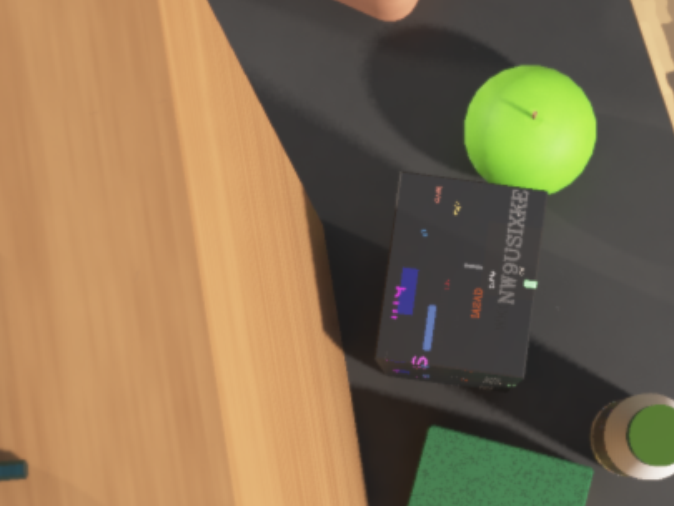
The box located at (460, 282) is how far from the camera in cm? The depth is 64.4 cm.
So is the sponge located at (496, 500) further from the camera than 30 cm, would you say? Yep.
what depth is the spot at (237, 102) at
In cm, please. The camera is 44.9 cm from the spot at (237, 102).
What's the difference between how far the spot at (411, 505) is and how far the spot at (398, 295) is from the camera in cm? Estimated 10.8 cm.
Any idea how far the bottle located at (641, 436) is from the box located at (460, 282) in cm? Straight line: 12.2 cm.
what is distance of the bottle located at (641, 436) to the camera
In cm, please. It's roughly 67.6 cm from the lens.
From the camera's viewpoint, is the spot at (546, 465) closer in than the spot at (12, 436)? Nope.
